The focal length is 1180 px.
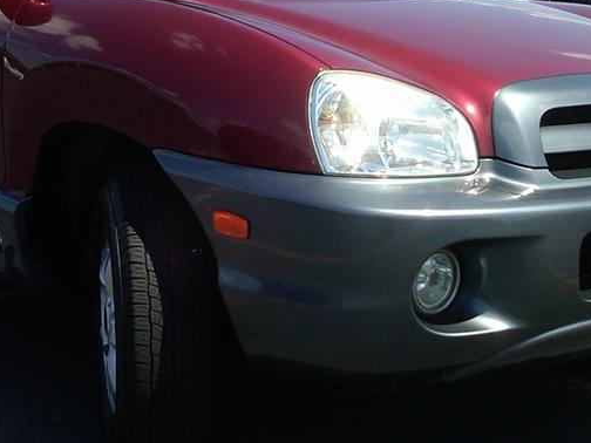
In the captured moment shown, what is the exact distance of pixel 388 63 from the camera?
281cm

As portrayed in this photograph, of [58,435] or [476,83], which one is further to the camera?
[58,435]

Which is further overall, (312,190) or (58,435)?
(58,435)

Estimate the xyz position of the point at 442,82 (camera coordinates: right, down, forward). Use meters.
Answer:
(0.35, -0.33, 2.78)

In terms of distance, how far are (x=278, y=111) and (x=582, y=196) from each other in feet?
2.40

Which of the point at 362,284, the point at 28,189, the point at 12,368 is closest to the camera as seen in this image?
the point at 362,284

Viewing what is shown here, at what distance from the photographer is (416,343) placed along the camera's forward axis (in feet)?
8.64

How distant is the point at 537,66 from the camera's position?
9.56 ft

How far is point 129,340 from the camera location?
2.93 metres

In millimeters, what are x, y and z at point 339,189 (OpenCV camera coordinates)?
(95, -70, 2569)

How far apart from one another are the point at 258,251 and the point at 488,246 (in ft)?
1.68

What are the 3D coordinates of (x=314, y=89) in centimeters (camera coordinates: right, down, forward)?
(4, -30, 266)

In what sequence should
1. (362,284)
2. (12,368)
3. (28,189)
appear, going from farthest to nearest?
(12,368)
(28,189)
(362,284)

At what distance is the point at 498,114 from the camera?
2750 mm

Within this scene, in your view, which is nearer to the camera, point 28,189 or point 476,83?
point 476,83

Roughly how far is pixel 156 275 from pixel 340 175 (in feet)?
1.96

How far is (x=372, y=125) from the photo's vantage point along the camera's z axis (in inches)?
105

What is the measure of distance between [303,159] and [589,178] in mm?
707

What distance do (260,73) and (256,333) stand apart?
0.60 metres

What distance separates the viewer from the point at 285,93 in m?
2.67

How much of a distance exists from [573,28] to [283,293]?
4.26 ft

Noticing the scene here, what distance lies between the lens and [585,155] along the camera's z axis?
112 inches

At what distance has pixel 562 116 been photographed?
2.84 m
